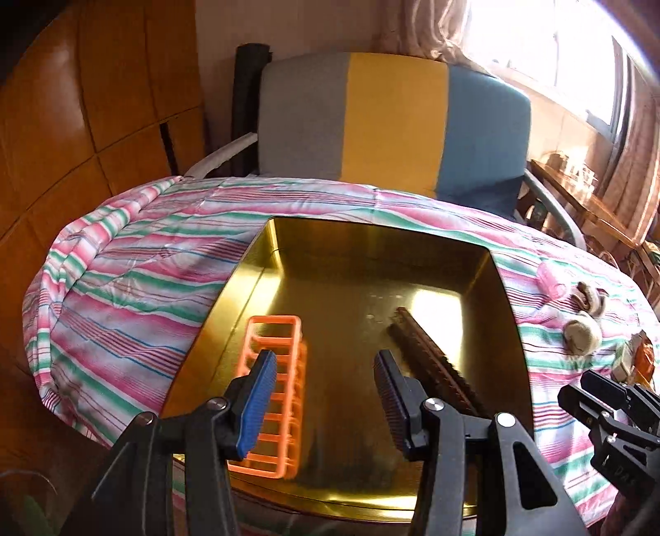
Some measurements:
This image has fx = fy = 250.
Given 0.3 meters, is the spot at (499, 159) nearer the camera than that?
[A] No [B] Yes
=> [A] No
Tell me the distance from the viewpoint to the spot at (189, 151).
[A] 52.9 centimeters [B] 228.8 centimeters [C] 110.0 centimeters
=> [C] 110.0 centimeters
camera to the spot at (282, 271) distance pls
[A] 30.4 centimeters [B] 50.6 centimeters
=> [A] 30.4 centimeters
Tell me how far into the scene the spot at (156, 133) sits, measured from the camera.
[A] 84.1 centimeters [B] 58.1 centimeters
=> [A] 84.1 centimeters
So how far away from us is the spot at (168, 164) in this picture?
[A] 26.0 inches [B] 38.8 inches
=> [B] 38.8 inches
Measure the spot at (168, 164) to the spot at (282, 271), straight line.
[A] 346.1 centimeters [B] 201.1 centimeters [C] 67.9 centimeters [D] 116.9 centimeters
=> [D] 116.9 centimeters
